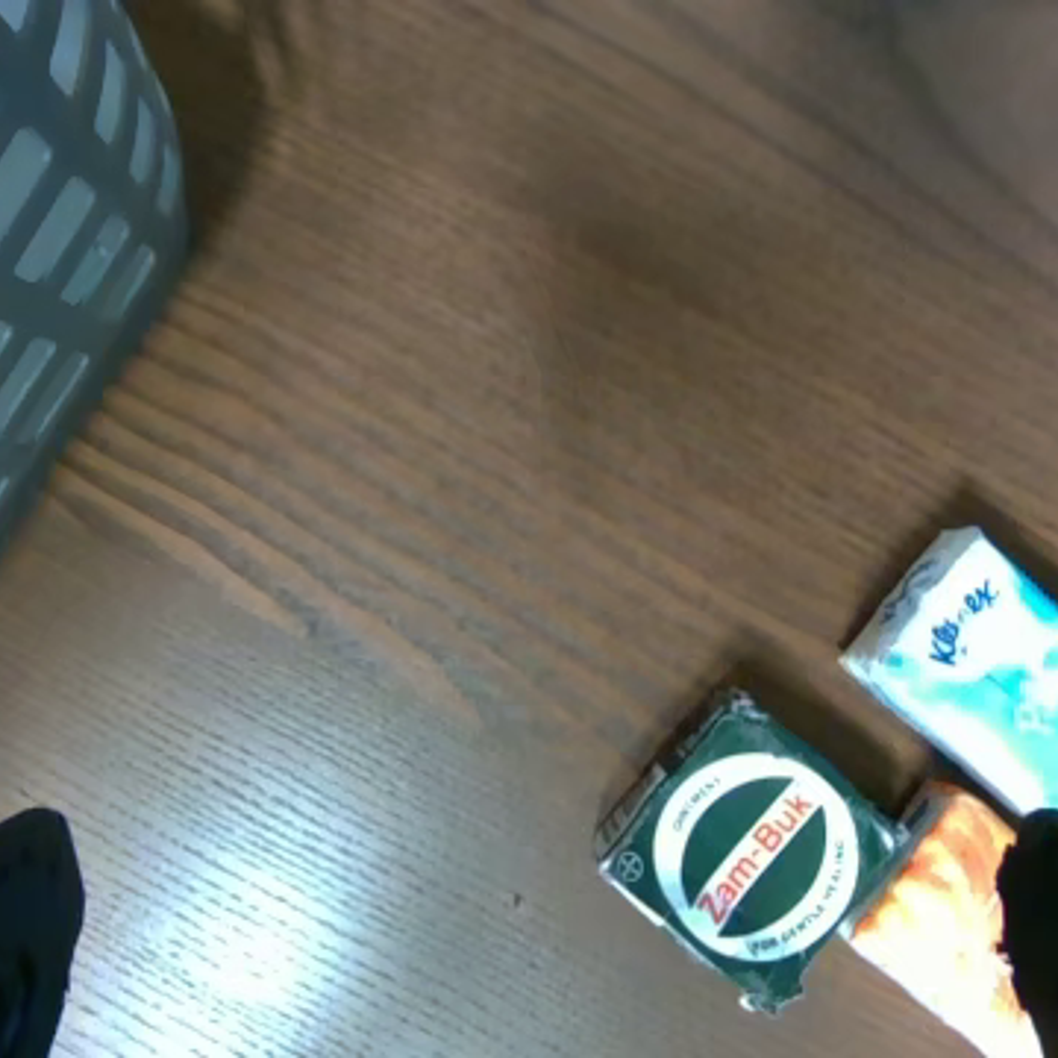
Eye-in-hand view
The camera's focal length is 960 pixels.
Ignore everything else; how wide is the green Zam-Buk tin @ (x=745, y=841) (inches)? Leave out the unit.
2.6
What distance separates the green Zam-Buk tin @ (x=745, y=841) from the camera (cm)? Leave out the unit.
26.1
